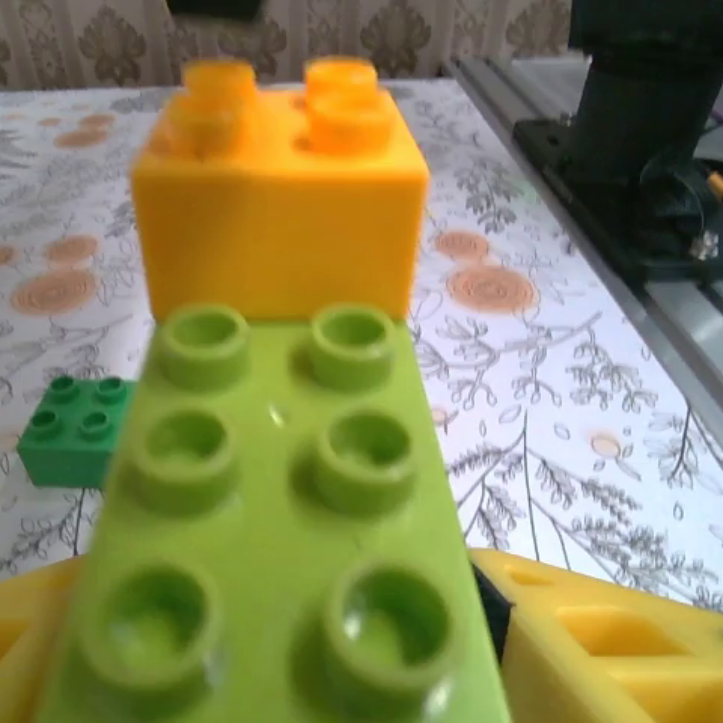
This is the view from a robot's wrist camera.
(1) If you read the image row by row starting at the top edge, which of the orange lego brick seen at [280, 199] or the lime-green lego brick seen at [277, 576] comes up first?
(A) the orange lego brick
(B) the lime-green lego brick
Solution: (A)
(2) With y measured downward from the top of the image, whose center has the higher y number, the lime-green lego brick seen at [277, 576] or the orange lego brick seen at [280, 199]?
(A) the lime-green lego brick
(B) the orange lego brick
Solution: (A)
